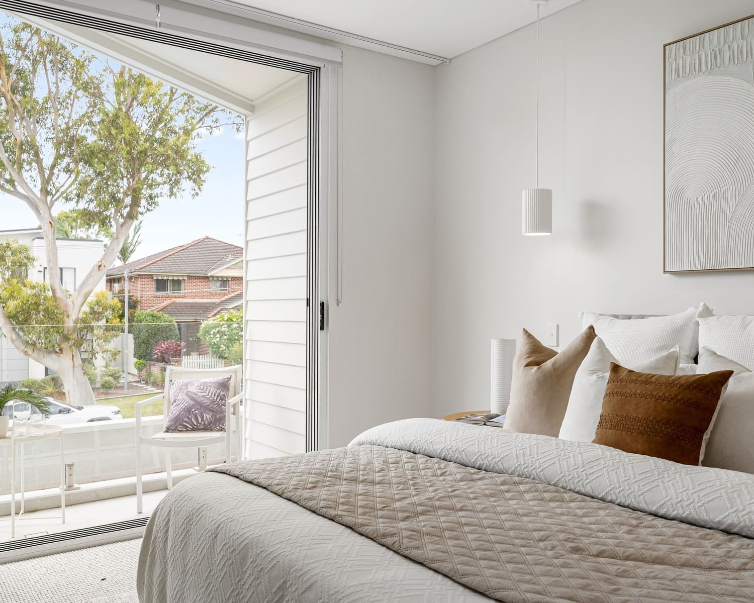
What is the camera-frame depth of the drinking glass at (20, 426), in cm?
323.4
